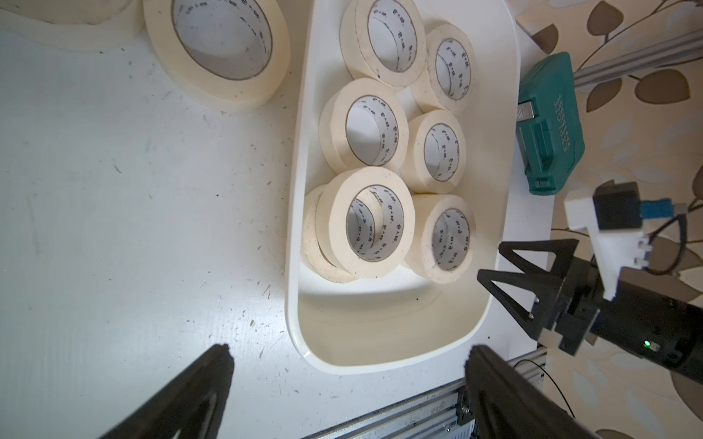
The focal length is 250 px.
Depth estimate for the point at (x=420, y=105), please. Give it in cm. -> I'd say 37.6 cm.
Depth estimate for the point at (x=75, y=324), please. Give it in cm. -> I'd say 20.6 cm.
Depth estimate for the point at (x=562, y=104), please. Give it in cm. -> I'd say 53.1 cm.
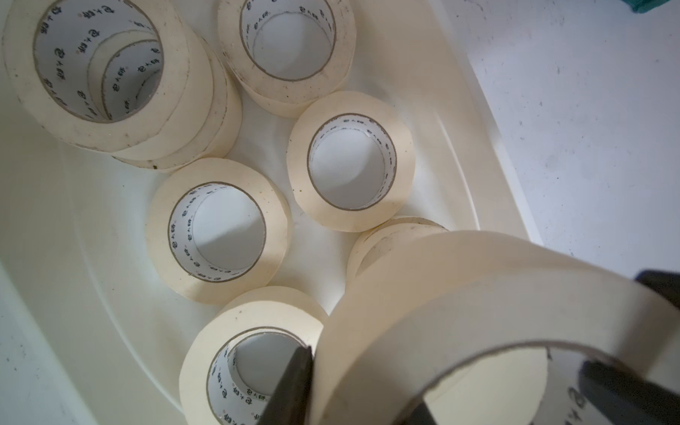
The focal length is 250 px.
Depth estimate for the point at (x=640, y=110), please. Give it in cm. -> I'd say 28.1 cm.
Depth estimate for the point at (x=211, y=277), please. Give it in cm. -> I'd say 22.7 cm.
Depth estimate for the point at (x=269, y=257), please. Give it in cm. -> I'd say 22.0 cm.
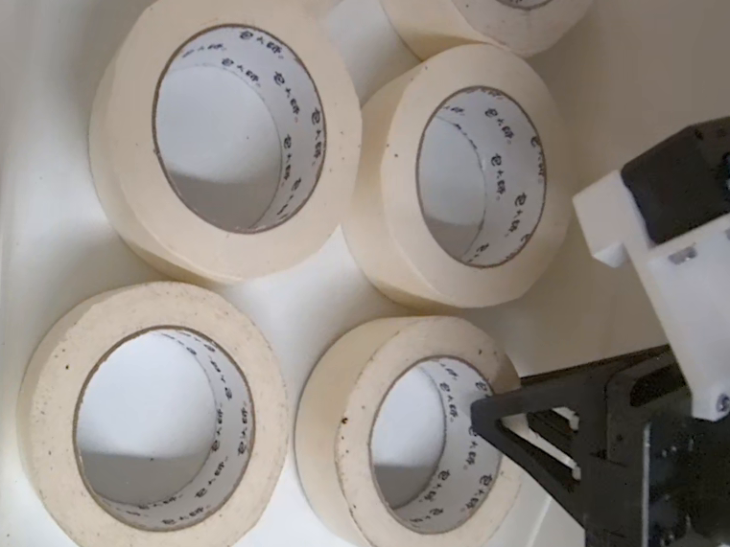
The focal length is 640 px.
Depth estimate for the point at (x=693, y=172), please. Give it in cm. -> I'd say 27.7 cm.
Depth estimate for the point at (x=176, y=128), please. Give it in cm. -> I'd say 29.8 cm.
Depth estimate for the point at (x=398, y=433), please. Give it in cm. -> I'd say 36.1 cm.
